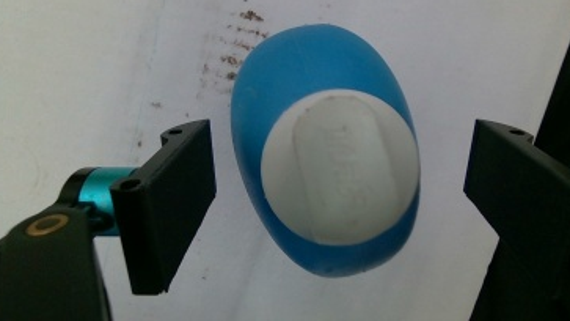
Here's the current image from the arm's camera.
The frosted translucent white plastic cap at [339, 166] is approximately 3.1 centimeters in width.
The depth of the frosted translucent white plastic cap at [339, 166] is 5.9 centimeters.
